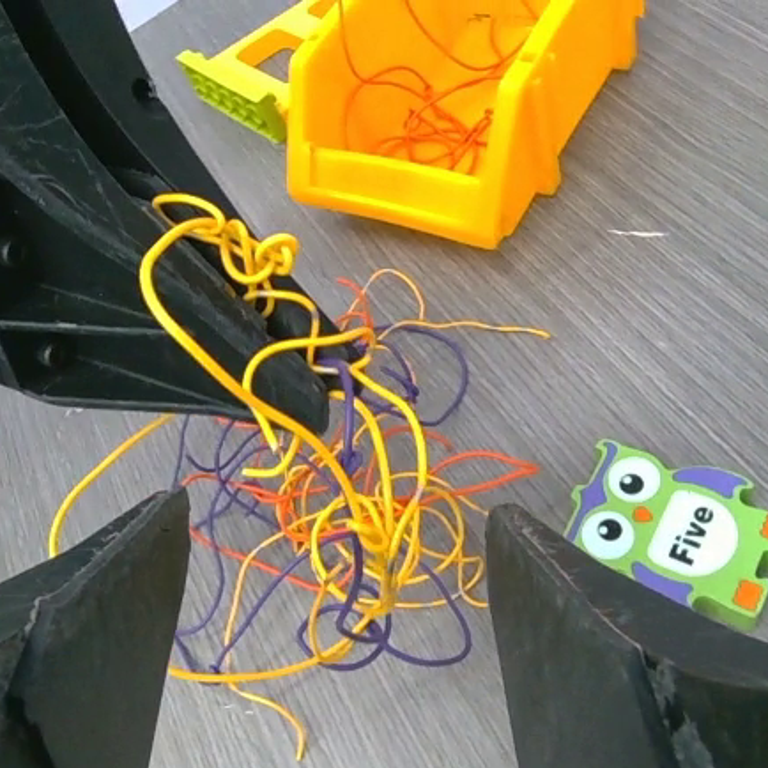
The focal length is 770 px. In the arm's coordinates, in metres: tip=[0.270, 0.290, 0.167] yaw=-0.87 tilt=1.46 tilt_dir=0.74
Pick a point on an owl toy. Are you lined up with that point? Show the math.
Owl toy: at (666, 522)
Going straight down, the gripper lands at: (474, 694)
Error right in the image ~ 0.073 m
Error up in the image ~ 0.047 m
Image right, in the arm's axes = (cos(yaw), sin(yaw)) = (cos(-0.87), sin(-0.87)) = (0.645, -0.764)
Image up, in the arm's axes = (-sin(yaw), cos(yaw)) = (0.764, 0.645)
Move = error right * image right + error up * image up = 0.073 * (0.645, -0.764) + 0.047 * (0.764, 0.645) = (0.083, -0.025) m
New position = tip + move = (0.270, 0.290) + (0.083, -0.025) = (0.353, 0.265) m
Length of the move = sqrt(0.083**2 + (-0.025)**2) = 0.087 m
Lined up (within 0.02 m)? 0.087 >= 0.02, so no
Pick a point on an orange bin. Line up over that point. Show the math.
Orange bin: at (446, 87)
Going straight down, the gripper lands at: (474, 694)
Error right in the image ~ 0.015 m, after correcting for the viewing angle (in raw pixels, the point is left of the landing spot)
Error up in the image ~ 0.322 m
Image right, in the arm's axes = (cos(yaw), sin(yaw)) = (cos(-0.87), sin(-0.87)) = (0.645, -0.764)
Image up, in the arm's axes = (-sin(yaw), cos(yaw)) = (0.764, 0.645)
Move = error right * image right + error up * image up = 0.015 * (0.645, -0.764) + 0.322 * (0.764, 0.645) = (0.256, 0.196) m
New position = tip + move = (0.270, 0.290) + (0.256, 0.196) = (0.526, 0.486) m
Length of the move = sqrt(0.256**2 + 0.196**2) = 0.322 m
Lined up to begin with (within 0.02 m)? 0.322 >= 0.02, so no
